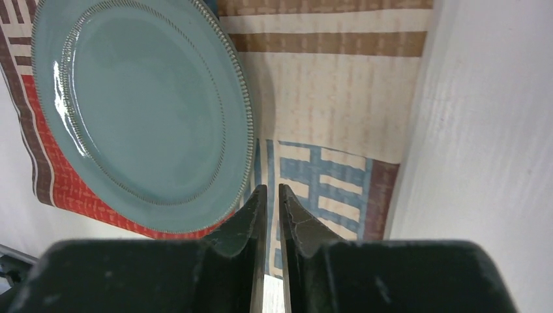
Query: Would the NumPy slice img[:, :img.shape[1] // 2] include the part of the plate at [141, 79]? Return JSON.
Result: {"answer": "yes"}
Query: Of the right or left border of the picture, which does the plate at [141, 79] sit nearer to? Return JSON.
Result: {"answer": "left"}
